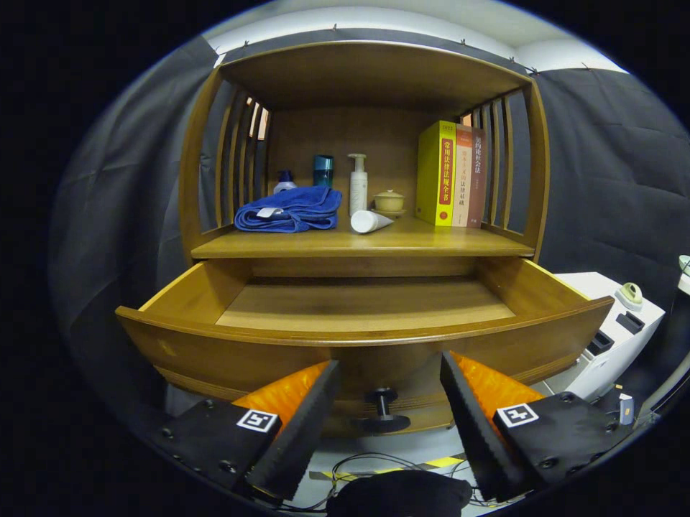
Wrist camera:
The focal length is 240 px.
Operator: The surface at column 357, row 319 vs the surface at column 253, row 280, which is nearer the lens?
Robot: The surface at column 357, row 319
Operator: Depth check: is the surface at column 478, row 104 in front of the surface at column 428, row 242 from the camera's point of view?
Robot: No
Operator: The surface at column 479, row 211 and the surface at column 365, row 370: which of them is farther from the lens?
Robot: The surface at column 479, row 211
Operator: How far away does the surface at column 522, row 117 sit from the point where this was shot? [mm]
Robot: About 643mm
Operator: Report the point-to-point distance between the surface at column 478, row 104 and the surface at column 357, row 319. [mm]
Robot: About 672mm
